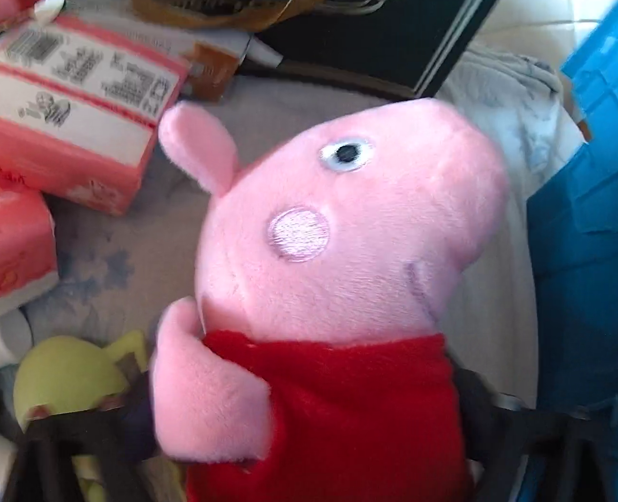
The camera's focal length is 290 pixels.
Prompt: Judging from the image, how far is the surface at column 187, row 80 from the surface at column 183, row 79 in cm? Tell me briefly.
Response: About 1.5 centimeters.

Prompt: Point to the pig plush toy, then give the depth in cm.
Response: column 344, row 237, 6.7 centimeters

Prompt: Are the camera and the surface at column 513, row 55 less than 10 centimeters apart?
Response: no

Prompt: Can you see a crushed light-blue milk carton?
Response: no

